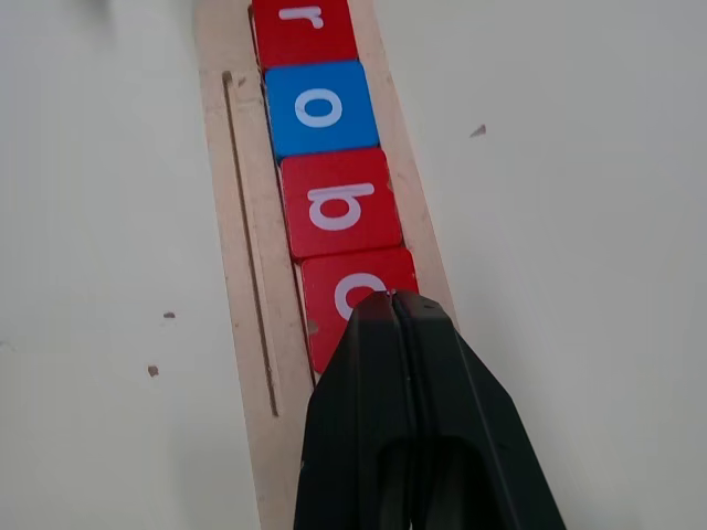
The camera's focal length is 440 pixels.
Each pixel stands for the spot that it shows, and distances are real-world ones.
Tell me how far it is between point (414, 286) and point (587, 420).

Roughly 7.1 cm.

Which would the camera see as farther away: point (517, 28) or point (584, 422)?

Point (517, 28).

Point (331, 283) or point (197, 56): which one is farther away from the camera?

Point (197, 56).

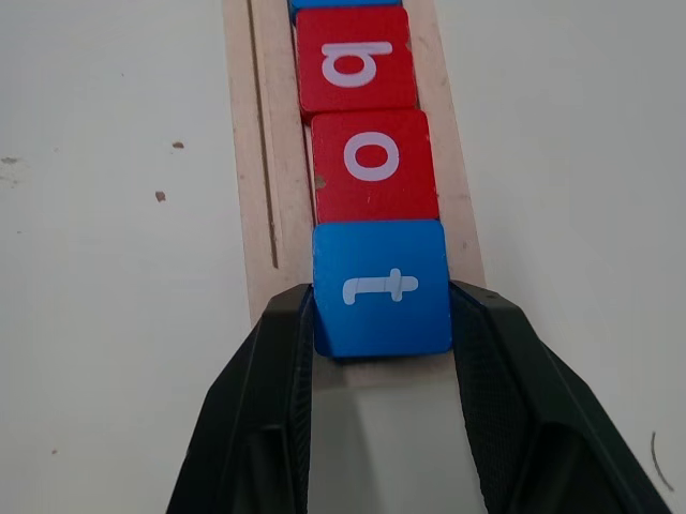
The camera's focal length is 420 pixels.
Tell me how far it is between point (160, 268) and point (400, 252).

Roughly 7.0 cm.

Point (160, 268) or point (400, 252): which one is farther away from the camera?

Point (160, 268).

